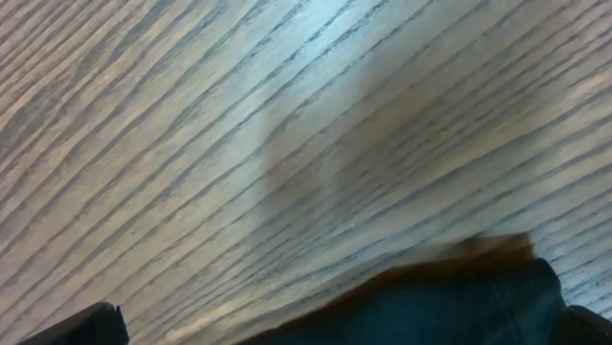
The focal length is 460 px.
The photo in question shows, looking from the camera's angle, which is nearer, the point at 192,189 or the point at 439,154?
the point at 439,154

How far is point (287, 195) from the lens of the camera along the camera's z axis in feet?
0.631

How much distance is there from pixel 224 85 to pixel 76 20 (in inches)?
2.62

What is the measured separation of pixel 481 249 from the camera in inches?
7.20

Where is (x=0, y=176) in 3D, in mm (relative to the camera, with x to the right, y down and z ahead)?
(-138, 2, 215)

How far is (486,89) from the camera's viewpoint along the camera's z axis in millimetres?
167

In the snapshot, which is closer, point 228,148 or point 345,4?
point 345,4

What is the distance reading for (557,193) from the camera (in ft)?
0.563

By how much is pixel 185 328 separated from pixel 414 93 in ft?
0.489

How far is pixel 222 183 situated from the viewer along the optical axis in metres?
0.196

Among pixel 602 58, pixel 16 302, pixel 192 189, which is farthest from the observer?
pixel 16 302

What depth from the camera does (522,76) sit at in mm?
163

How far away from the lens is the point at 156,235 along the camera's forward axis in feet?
0.684

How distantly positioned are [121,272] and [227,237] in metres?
0.055

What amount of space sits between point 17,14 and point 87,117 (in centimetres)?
5.0

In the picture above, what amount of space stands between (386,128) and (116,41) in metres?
0.115

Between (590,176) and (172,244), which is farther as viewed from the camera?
(172,244)

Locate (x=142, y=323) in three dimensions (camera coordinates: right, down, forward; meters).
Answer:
(-0.076, 0.071, 0.222)

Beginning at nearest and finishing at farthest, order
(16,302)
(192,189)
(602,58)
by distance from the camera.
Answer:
(602,58), (192,189), (16,302)

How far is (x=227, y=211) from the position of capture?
0.199 m

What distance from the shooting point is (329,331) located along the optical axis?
205 mm

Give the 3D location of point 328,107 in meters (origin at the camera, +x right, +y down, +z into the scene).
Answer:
(0.009, -0.026, 0.180)

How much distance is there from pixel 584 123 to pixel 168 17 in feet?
0.544
